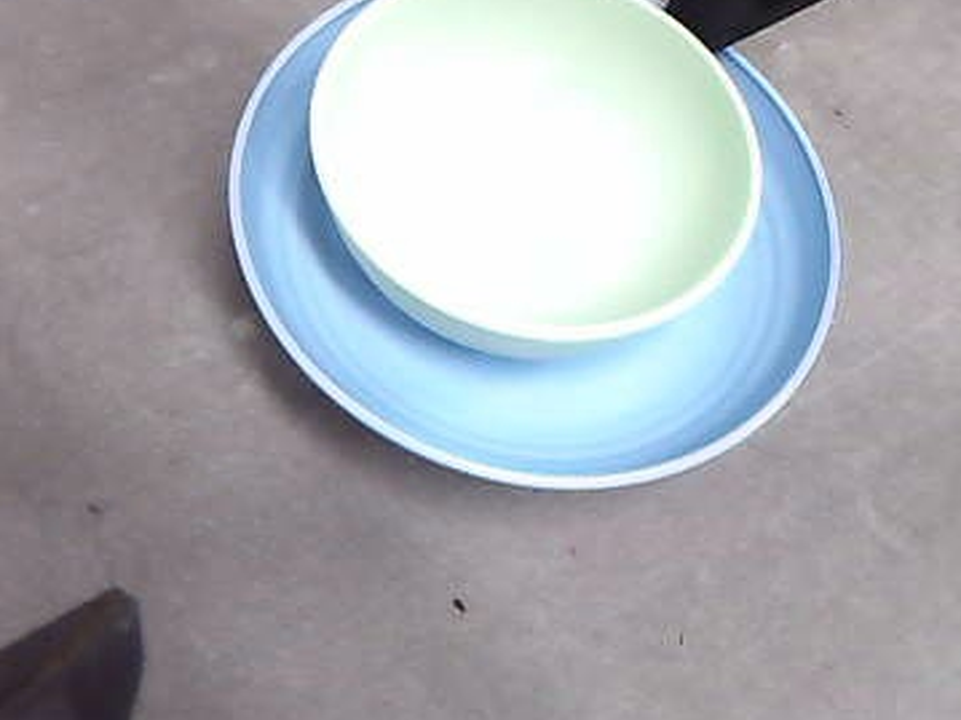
**Question:** Need the left-right offset of the bowl seen at column 536, row 151 wrt the fingertips. Reply in plain English.
**Answer:** I'd say 2.3 cm to the left.

**Question:** side-to-side offset of the blue plate seen at column 649, row 405 from fingertips
Reply in plain English.
**Answer:** 1.8 cm to the right, approximately.

**Question:** how far away is the bowl seen at column 536, row 151 from the camera in this shot
Reply in plain English.
**Answer:** Its depth is about 46.2 cm.

